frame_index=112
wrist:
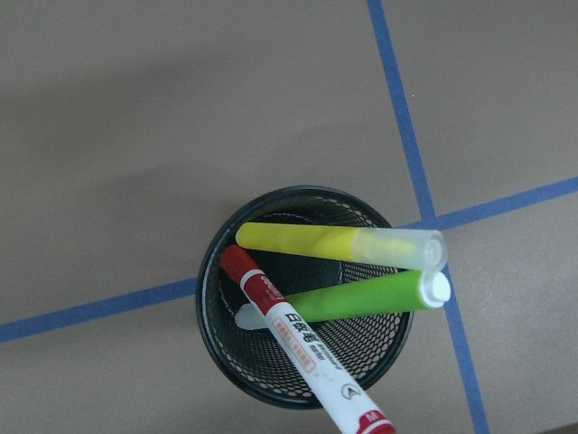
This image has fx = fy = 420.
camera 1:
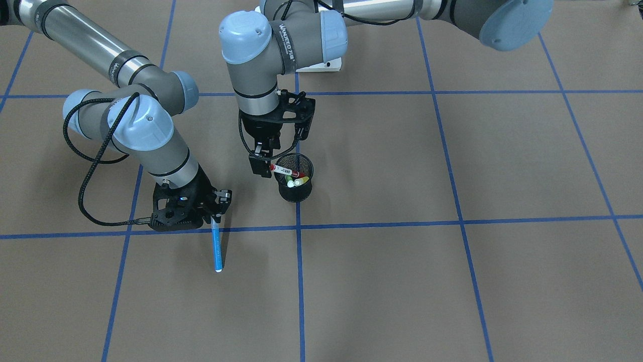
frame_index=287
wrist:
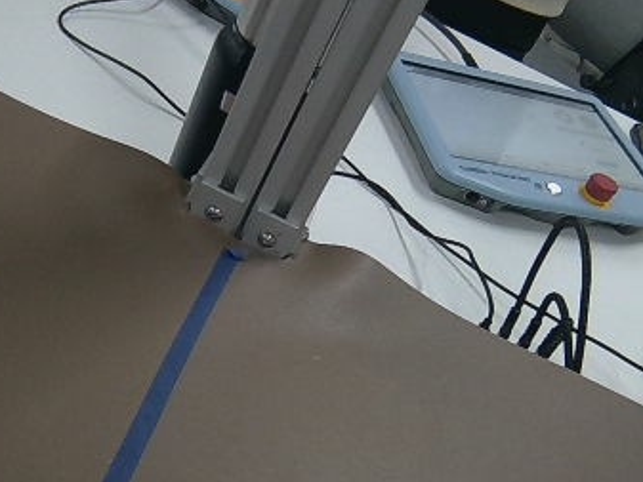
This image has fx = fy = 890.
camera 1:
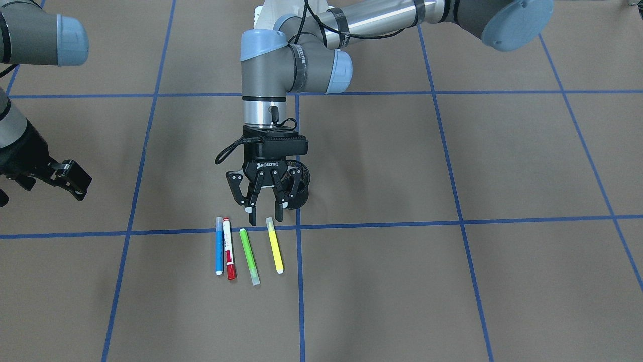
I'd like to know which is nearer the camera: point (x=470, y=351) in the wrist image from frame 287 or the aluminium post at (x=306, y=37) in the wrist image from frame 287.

The aluminium post at (x=306, y=37) in the wrist image from frame 287.

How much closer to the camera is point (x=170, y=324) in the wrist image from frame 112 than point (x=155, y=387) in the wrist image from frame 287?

14.6 cm.

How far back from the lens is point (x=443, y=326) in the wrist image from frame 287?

52.2 cm.

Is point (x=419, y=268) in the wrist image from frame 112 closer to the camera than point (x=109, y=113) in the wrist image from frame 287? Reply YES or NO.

YES.

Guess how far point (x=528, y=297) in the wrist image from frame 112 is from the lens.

28.6 cm.

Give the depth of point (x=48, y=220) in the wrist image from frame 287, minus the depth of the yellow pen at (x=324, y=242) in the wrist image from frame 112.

26.1 cm.

